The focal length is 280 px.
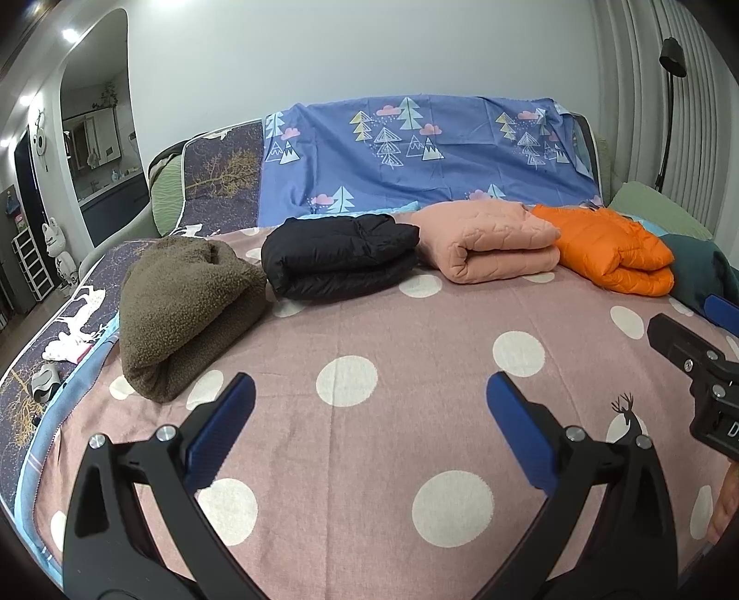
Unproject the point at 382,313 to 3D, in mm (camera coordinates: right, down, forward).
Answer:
(20, 28, 395)

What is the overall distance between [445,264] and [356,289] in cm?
14.0

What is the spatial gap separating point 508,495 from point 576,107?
1659 mm

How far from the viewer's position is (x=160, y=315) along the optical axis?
300mm

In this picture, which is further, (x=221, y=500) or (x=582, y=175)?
(x=582, y=175)

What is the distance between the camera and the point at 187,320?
31.3 cm

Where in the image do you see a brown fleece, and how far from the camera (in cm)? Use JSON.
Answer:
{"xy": [184, 300], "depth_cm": 31.6}

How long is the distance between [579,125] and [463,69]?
24.07 inches

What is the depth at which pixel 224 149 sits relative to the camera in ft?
3.399

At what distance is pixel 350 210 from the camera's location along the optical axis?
1005 millimetres

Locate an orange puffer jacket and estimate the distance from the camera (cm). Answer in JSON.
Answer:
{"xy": [609, 254], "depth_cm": 33.4}

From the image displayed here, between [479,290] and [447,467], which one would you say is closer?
[447,467]

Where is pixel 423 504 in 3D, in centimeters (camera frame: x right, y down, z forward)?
(4.6, 17.6, 18.4)

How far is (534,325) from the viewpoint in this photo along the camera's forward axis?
337 millimetres

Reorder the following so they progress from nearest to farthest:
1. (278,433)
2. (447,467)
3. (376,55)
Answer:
(447,467) → (278,433) → (376,55)

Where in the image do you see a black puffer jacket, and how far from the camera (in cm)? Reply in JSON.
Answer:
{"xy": [342, 258], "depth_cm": 40.4}

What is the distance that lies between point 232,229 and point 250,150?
0.367 m

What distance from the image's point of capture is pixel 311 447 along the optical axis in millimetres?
240

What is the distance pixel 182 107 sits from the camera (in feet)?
3.347

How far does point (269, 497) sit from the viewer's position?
19.5 cm

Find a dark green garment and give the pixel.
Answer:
[697,267]
